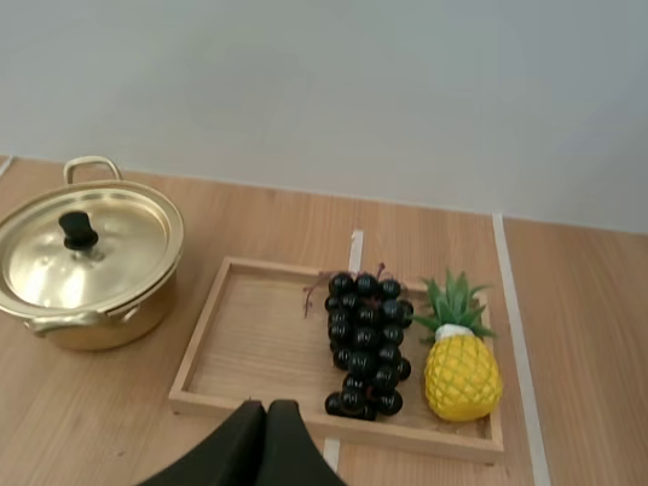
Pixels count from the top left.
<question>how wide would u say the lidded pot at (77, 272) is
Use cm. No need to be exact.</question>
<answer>17 cm.</answer>
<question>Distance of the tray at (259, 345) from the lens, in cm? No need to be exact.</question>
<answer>42 cm.</answer>
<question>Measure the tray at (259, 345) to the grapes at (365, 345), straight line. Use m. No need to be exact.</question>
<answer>0.10 m.</answer>
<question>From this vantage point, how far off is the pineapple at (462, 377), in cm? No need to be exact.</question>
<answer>34 cm.</answer>
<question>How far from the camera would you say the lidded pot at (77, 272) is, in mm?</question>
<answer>378 mm.</answer>
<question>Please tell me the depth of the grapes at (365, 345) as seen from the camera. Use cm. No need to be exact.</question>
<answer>37 cm.</answer>
